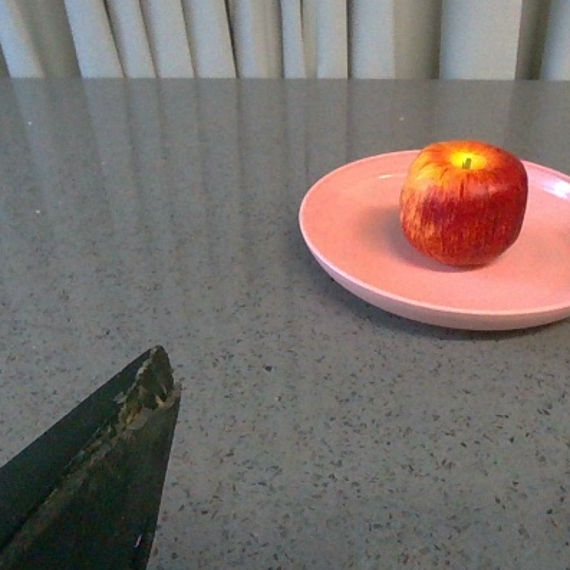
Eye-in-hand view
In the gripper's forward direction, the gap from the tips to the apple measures 190 millimeters.
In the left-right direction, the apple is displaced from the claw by 49 millimeters right.
